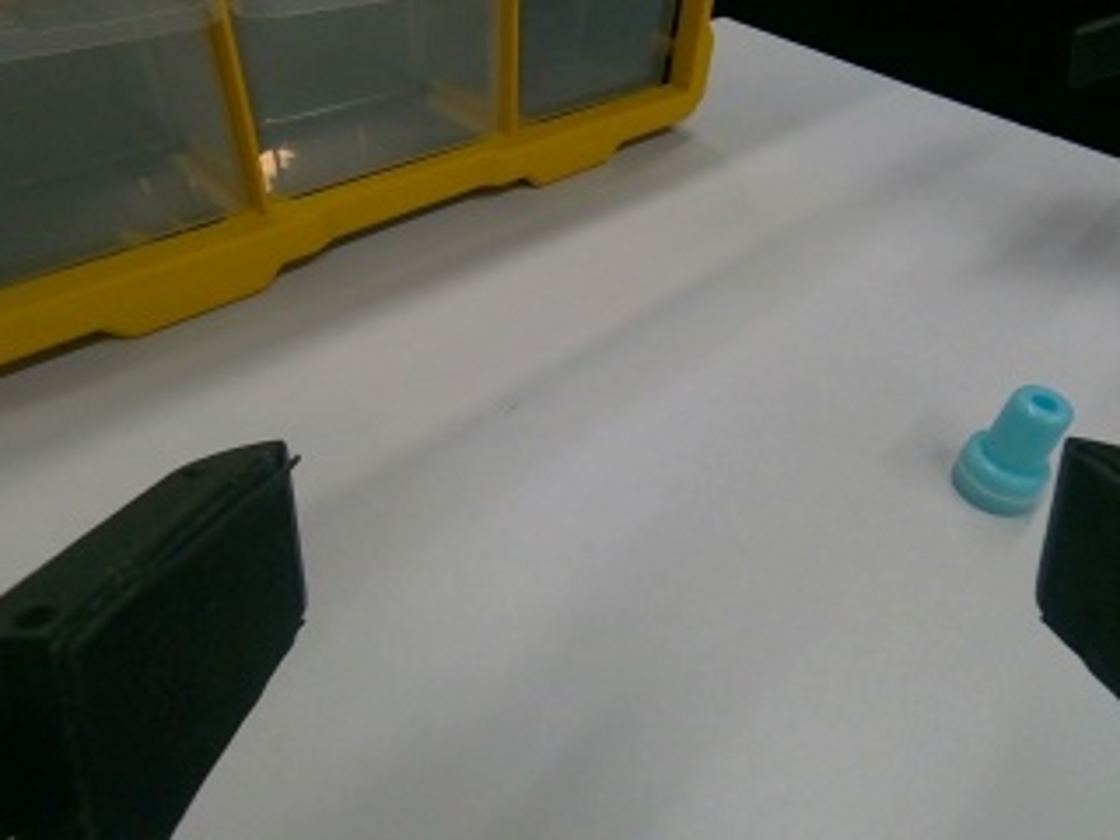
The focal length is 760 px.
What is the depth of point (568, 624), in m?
0.20
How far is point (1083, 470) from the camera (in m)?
0.08
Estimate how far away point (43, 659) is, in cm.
5.4
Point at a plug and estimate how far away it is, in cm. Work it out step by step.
Location: (1013, 453)
Endpoints: (982, 509), (1043, 387)
Size in the image = sqrt((1043 - 982)^2 + (509 - 387)^2) = 136 px
True size ≈ 4.1 cm
Depth = focal length * true size / size in the image = 760 * 4.1 / 136 = 22.9 cm
